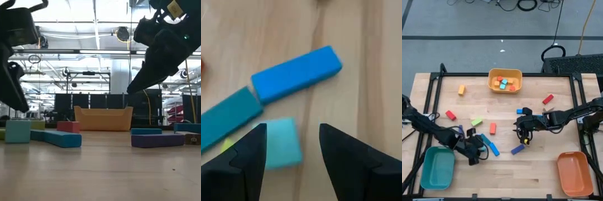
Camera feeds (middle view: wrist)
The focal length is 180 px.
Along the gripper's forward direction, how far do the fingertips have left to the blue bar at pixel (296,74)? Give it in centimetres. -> 5.4 centimetres
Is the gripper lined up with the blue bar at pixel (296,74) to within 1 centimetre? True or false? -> false
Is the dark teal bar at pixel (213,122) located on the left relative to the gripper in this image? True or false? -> true
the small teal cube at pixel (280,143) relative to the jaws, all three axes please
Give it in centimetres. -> left: 0.6 centimetres, down: 1.1 centimetres, forward: 0.7 centimetres
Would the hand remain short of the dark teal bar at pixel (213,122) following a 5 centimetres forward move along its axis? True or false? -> false
